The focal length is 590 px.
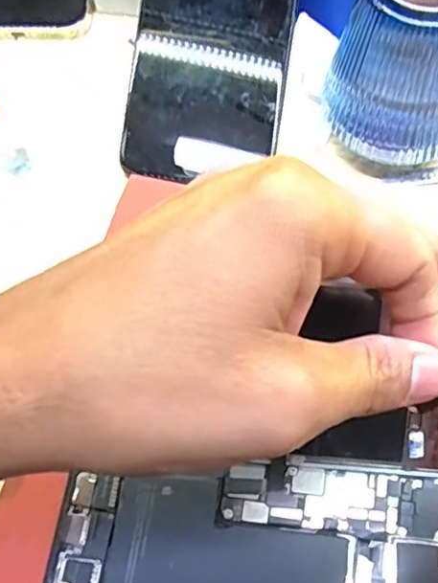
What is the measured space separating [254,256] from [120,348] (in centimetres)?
3.5

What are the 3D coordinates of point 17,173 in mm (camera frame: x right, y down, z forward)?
(-100, -57, 325)

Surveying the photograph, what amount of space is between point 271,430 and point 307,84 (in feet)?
0.781

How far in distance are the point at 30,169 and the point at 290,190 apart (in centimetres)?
22.5

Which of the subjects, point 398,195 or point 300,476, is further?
point 398,195

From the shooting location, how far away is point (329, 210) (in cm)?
13.8

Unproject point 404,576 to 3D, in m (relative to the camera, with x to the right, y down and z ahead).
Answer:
(0.068, 0.105, 0.201)

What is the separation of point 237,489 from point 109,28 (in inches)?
10.98

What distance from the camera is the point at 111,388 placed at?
12.4 centimetres

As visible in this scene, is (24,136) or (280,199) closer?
(280,199)

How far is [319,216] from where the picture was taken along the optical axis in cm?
13.6

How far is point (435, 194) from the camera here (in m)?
0.296

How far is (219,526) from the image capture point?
8.61 inches

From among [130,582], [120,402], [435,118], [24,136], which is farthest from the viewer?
[24,136]

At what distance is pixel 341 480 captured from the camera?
0.221 m

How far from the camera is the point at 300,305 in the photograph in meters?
0.144

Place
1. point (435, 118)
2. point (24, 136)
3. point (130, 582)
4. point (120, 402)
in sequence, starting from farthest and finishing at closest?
1. point (24, 136)
2. point (435, 118)
3. point (130, 582)
4. point (120, 402)

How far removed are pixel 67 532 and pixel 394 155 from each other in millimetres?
234

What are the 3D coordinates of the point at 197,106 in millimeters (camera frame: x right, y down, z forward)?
(-9, -89, 309)

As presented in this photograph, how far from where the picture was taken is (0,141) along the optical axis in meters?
0.332

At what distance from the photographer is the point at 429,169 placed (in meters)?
0.302

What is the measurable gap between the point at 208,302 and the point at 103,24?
11.60 inches
